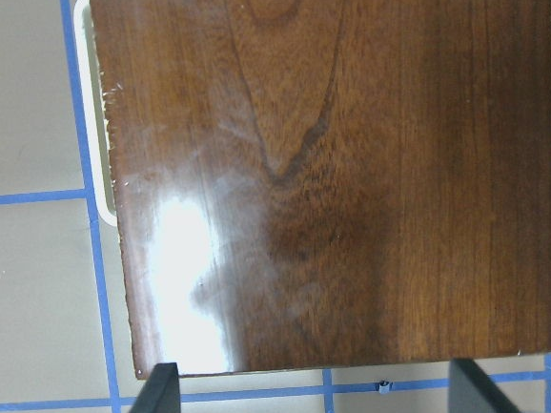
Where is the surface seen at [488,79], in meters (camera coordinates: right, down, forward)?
(0.119, -0.071, 0.247)

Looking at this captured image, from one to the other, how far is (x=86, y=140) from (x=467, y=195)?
388 mm

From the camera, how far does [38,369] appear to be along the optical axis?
19.60 inches

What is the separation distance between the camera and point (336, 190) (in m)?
0.25

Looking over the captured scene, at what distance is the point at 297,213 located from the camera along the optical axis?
256 millimetres

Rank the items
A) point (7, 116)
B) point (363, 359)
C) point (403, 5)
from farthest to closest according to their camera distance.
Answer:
point (7, 116), point (363, 359), point (403, 5)

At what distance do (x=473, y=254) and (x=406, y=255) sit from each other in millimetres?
39

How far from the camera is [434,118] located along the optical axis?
24.9cm

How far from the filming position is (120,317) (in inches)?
19.22

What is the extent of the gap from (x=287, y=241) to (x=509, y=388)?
0.38 m

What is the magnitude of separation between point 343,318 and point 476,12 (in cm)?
18.7

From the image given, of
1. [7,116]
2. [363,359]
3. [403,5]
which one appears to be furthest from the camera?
[7,116]

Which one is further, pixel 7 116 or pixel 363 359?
pixel 7 116

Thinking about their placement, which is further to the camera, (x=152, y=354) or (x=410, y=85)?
(x=152, y=354)

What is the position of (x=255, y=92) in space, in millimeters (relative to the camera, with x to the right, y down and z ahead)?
(-11, -64, 250)

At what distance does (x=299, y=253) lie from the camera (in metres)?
0.26

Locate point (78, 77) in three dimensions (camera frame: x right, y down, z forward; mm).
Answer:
(-208, -136, 468)

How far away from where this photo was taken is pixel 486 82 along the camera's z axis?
24.7 cm

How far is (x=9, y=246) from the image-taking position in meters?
0.49

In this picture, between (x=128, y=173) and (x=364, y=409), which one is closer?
(x=128, y=173)

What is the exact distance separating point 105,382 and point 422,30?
474mm

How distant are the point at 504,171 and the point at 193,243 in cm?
18.3

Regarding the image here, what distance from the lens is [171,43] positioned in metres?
0.25
